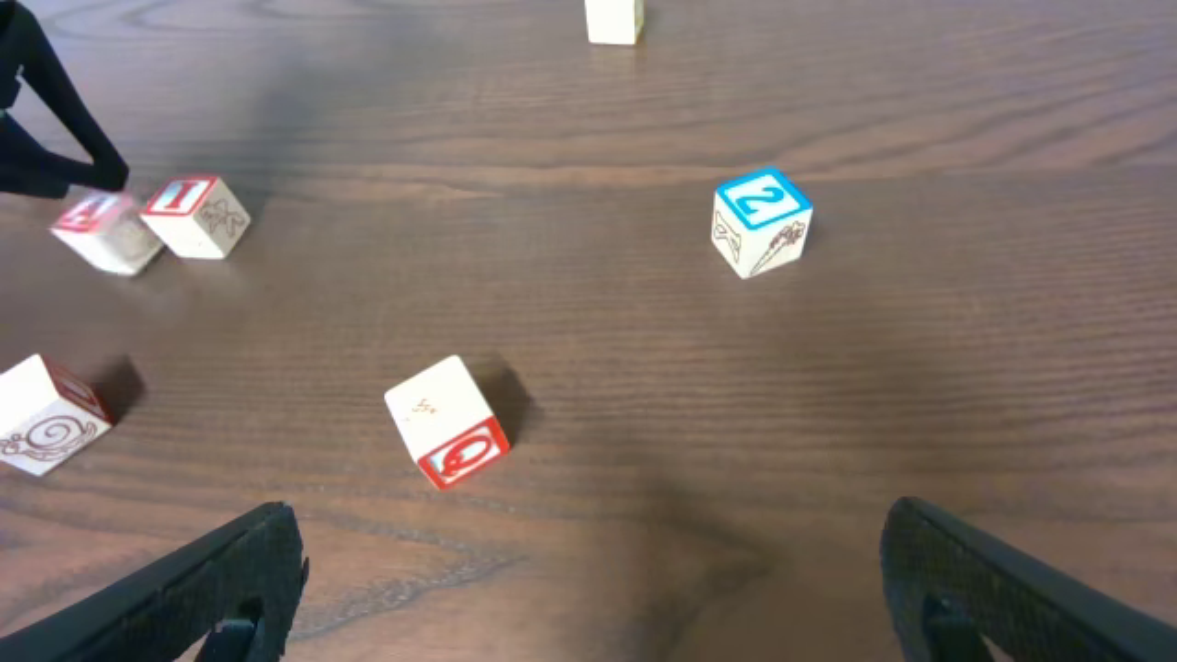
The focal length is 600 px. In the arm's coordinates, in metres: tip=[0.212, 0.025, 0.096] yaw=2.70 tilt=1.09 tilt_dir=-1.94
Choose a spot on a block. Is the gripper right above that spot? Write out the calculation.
Block: at (444, 416)
Going straight down, the gripper lands at: (629, 659)
Error right in the picture ≈ -0.059 m
Error up in the picture ≈ 0.071 m
Picture right, in the arm's axes = (cos(yaw), sin(yaw)) = (cos(2.70), sin(2.70)) = (-0.904, 0.427)
Picture up, in the arm's axes = (-sin(yaw), cos(yaw)) = (-0.427, -0.904)
Move = error right · picture right + error up · picture up = -0.059 · (-0.904, 0.427) + 0.071 · (-0.427, -0.904) = (0.023, -0.089) m
New position = tip + move = (0.212, 0.025) + (0.023, -0.089) = (0.235, -0.064) m
Distance to move = √(0.023² + (-0.089)²) = 0.092 m
Lined up (within 0.02 m)? 0.092 ≥ 0.02, so no
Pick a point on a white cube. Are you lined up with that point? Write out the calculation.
White cube: at (762, 217)
Going straight down, the gripper lands at: (629, 659)
Error right in the picture ≈ 0.061 m
Error up in the picture ≈ 0.149 m
Picture right, in the arm's axes = (cos(yaw), sin(yaw)) = (cos(2.70), sin(2.70)) = (-0.904, 0.427)
Picture up, in the arm's axes = (-sin(yaw), cos(yaw)) = (-0.427, -0.904)
Move = error right · picture right + error up · picture up = 0.061 · (-0.904, 0.427) + 0.149 · (-0.427, -0.904) = (-0.119, -0.109) m
New position = tip + move = (0.212, 0.025) + (-0.119, -0.109) = (0.093, -0.084) m
Distance to move = √((-0.119)² + (-0.109)²) = 0.161 m
Lined up (within 0.02 m)? 0.161 ≥ 0.02, so no
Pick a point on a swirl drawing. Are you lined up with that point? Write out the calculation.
Swirl drawing: at (59, 434)
Going straight down, the gripper lands at: (629, 659)
Error right in the picture ≈ -0.221 m
Error up in the picture ≈ 0.077 m
Picture right, in the arm's axes = (cos(yaw), sin(yaw)) = (cos(2.70), sin(2.70)) = (-0.904, 0.427)
Picture up, in the arm's axes = (-sin(yaw), cos(yaw)) = (-0.427, -0.904)
Move = error right · picture right + error up · picture up = -0.221 · (-0.904, 0.427) + 0.077 · (-0.427, -0.904) = (0.167, -0.164) m
New position = tip + move = (0.212, 0.025) + (0.167, -0.164) = (0.379, -0.139) m
Distance to move = √(0.167² + (-0.164)²) = 0.234 m
Lined up (within 0.02 m)? 0.234 ≥ 0.02, so no
